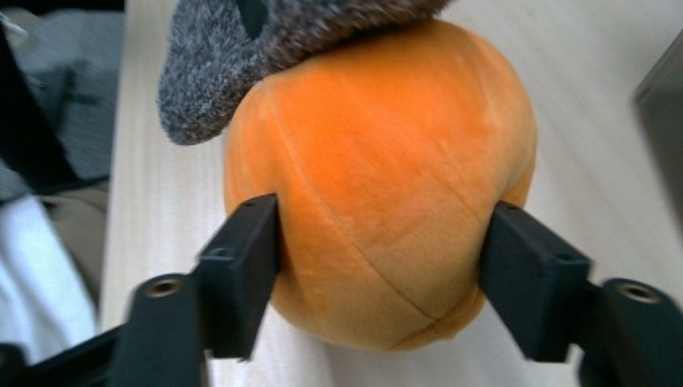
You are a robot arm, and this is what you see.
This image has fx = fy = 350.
- greater camera distance (pixel 598,21, pixel 488,281): Pixel 598,21
- nearer the camera, pixel 311,18 or pixel 239,294: Pixel 239,294
- pixel 601,218 vs the ball at 379,162 depth delta: 13 centimetres
- pixel 572,145 depth value: 23 centimetres
- camera depth of pixel 327,339: 9 centimetres
- 3D dist pixel 572,145 to the ball at 379,162: 21 centimetres
